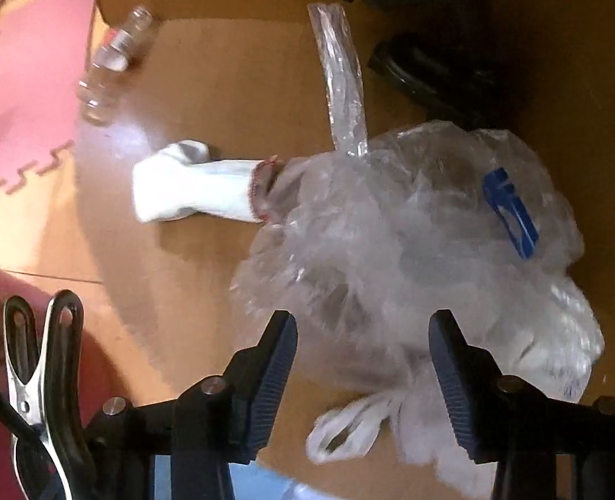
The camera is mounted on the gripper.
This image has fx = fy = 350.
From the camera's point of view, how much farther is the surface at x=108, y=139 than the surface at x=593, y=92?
6.0 cm
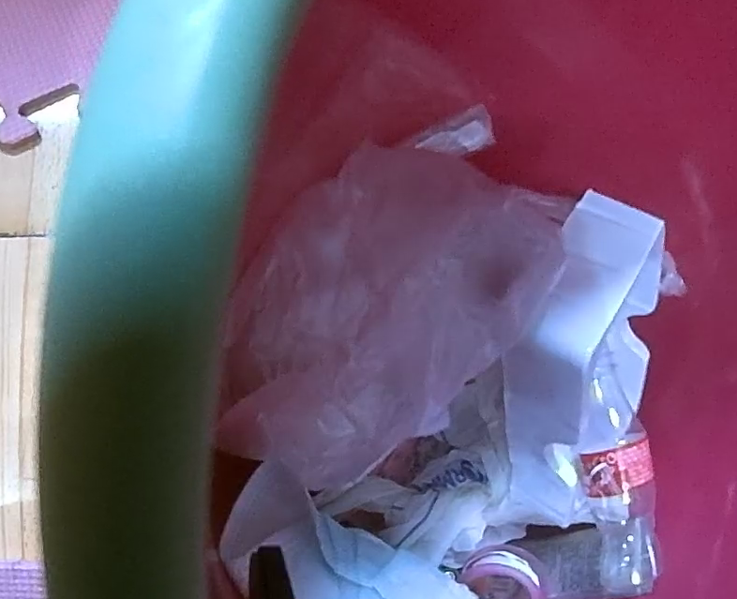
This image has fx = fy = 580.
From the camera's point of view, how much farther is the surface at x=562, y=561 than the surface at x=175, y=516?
18.4 cm
